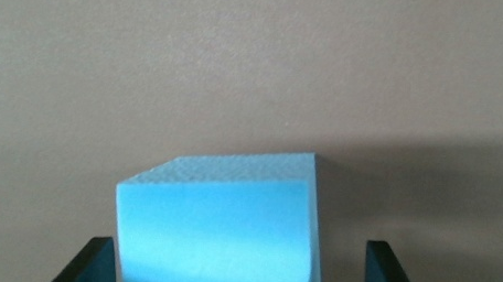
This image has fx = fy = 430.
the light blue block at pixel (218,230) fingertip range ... 5 cm
